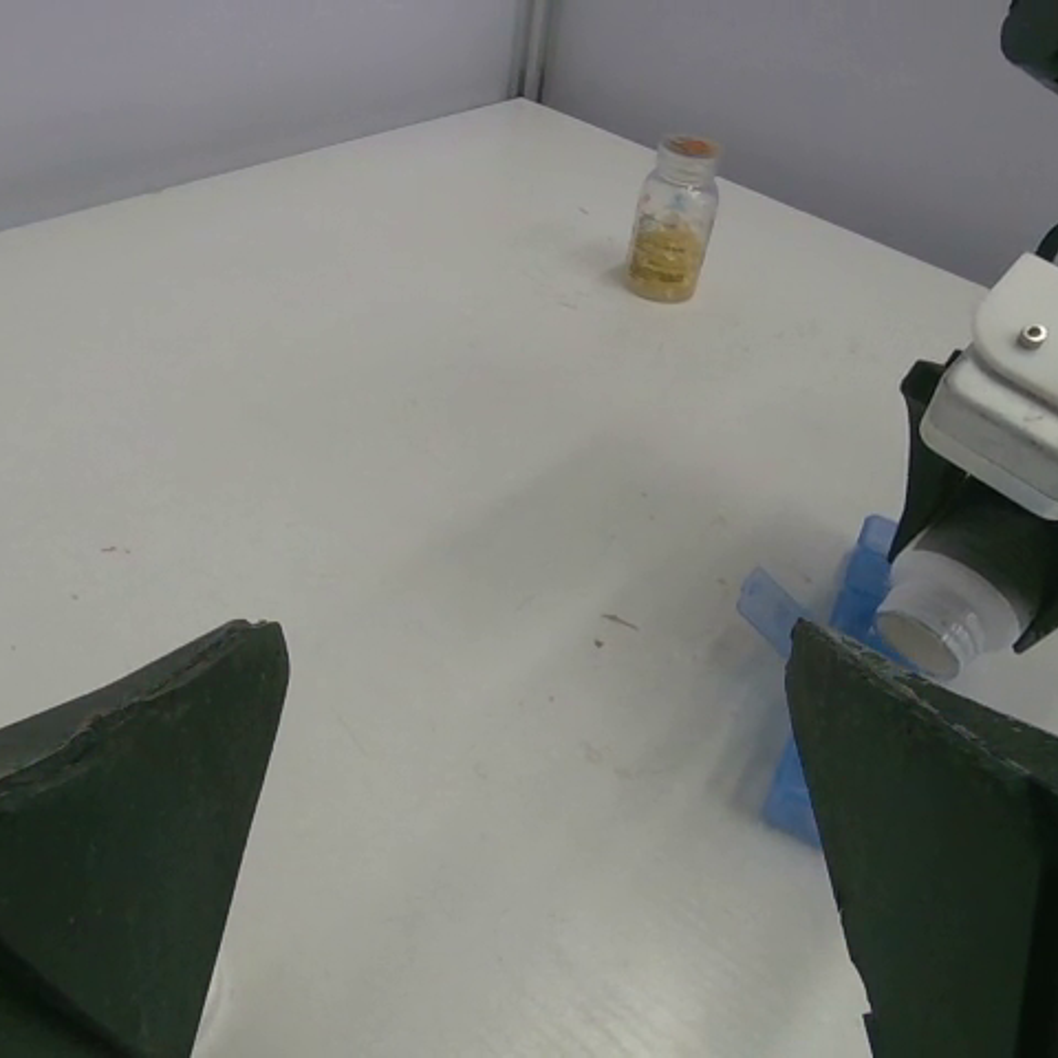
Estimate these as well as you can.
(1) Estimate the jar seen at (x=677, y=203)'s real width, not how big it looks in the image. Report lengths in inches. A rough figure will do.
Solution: 2in.
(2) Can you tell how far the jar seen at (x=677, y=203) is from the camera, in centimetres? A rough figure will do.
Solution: 54cm.
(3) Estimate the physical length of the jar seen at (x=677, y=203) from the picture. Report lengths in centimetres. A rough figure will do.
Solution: 10cm.
